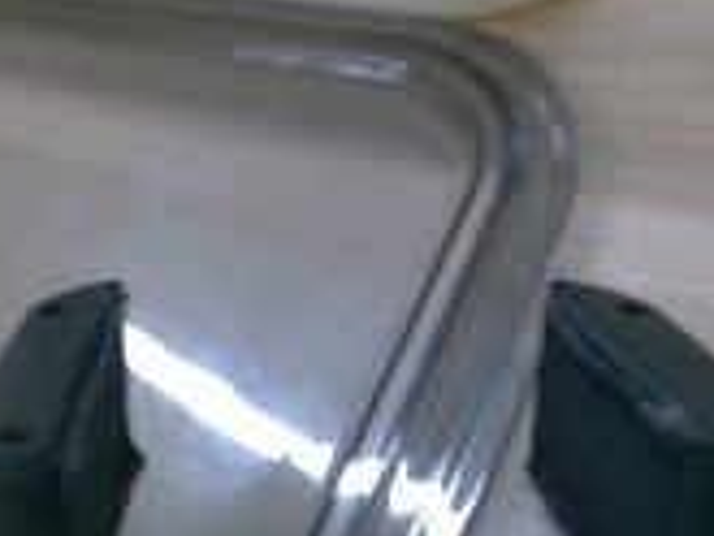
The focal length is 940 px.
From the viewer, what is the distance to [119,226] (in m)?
0.15

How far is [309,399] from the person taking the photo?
0.12 metres

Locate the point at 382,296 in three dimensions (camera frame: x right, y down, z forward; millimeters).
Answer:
(3, 4, 128)

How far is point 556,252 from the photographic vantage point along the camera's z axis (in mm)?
126

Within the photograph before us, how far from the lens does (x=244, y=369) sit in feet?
0.42

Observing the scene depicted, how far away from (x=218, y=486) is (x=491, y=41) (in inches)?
3.05

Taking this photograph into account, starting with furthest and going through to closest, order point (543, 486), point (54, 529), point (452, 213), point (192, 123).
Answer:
point (192, 123), point (452, 213), point (543, 486), point (54, 529)

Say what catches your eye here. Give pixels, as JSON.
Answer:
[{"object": "clear wall", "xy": [512, 149]}]

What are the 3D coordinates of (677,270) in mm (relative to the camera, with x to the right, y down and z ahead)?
(39, 0, 120)

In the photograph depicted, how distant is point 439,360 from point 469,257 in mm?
16

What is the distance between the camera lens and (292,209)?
0.459 ft

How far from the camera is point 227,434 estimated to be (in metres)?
0.12

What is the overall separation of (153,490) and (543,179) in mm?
67

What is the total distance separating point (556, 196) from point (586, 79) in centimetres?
2.1

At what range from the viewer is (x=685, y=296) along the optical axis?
0.388 feet

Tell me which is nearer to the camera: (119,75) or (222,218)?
(222,218)

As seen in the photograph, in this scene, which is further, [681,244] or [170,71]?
[170,71]

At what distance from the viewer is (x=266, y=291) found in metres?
0.13
